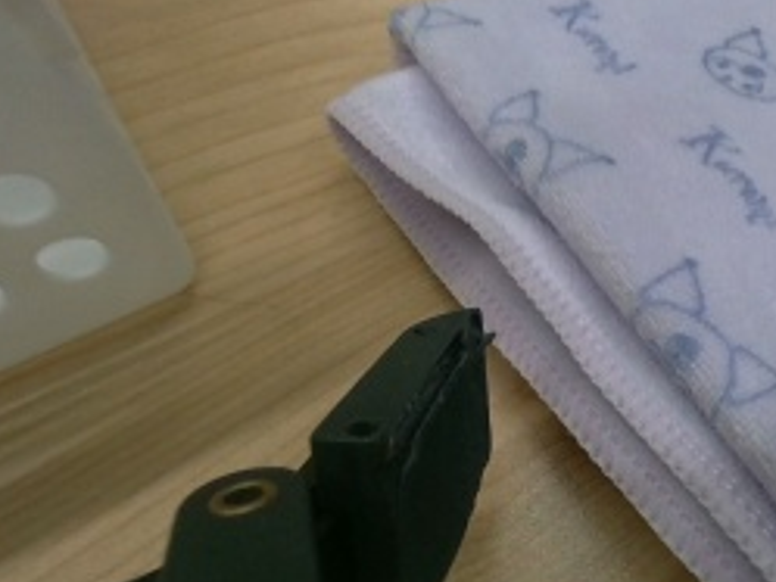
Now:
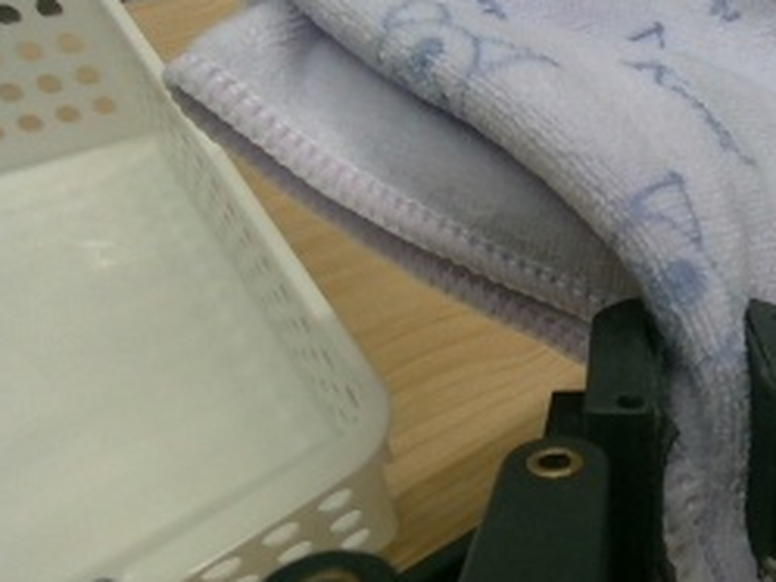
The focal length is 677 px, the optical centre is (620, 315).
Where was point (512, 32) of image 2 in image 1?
moved
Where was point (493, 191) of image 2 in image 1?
moved
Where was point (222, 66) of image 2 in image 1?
moved
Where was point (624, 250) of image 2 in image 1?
moved
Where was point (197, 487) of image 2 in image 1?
out of view
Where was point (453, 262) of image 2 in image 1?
moved
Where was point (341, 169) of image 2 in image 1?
moved
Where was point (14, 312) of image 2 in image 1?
out of view
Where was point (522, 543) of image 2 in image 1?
on the gripper
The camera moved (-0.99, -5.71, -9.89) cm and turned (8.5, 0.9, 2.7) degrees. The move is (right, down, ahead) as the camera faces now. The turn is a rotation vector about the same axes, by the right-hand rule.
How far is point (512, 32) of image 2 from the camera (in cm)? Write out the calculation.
Match in image 1: it moved, so can't triangulate
Estimated depth: about 10.6 cm
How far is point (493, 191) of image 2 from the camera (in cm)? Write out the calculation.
Match in image 1: it moved, so can't triangulate
Estimated depth: about 10.2 cm
